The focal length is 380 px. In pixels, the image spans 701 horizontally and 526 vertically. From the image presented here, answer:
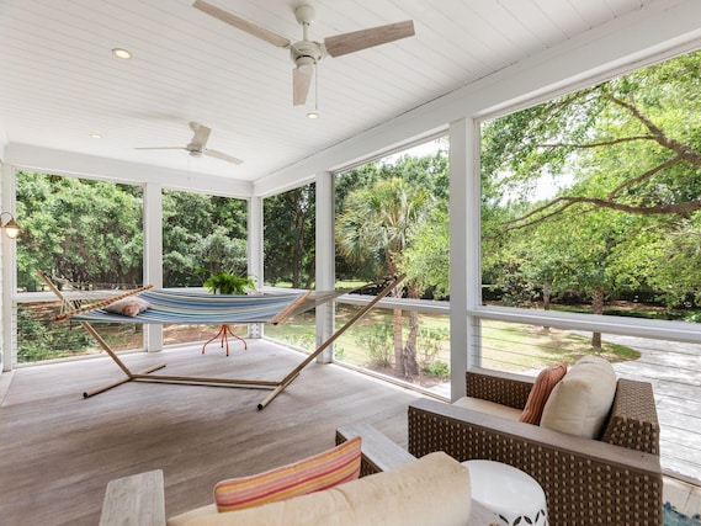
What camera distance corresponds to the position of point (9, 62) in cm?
253

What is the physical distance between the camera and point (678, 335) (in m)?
2.09

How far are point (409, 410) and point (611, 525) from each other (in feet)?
2.59

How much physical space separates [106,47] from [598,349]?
3.66 meters

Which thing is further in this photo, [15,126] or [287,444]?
[15,126]

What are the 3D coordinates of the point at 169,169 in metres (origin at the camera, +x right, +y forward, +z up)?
(-2.54, 5.26, 1.31)

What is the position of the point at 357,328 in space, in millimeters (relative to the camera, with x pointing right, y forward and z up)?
(81, 4361, -752)

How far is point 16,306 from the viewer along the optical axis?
14.0 feet

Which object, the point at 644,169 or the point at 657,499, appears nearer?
the point at 657,499

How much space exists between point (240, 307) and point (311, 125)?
1909 mm

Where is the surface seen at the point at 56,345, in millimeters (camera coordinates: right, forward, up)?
(-3569, 4519, -998)

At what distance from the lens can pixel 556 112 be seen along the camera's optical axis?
2.64 m

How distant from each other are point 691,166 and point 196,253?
5469mm

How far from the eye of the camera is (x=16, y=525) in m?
1.68

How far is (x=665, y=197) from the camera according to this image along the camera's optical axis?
2.16 metres

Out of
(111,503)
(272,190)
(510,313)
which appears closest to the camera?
(111,503)

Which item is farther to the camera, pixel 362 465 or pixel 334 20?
pixel 334 20

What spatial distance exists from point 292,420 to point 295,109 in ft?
8.57

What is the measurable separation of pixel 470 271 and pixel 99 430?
9.75ft

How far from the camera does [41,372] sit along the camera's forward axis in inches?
160

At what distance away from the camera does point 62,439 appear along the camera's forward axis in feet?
8.21

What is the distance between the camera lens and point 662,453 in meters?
2.18

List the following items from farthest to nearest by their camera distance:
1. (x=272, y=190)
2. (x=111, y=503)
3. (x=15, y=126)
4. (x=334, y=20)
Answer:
1. (x=272, y=190)
2. (x=15, y=126)
3. (x=334, y=20)
4. (x=111, y=503)
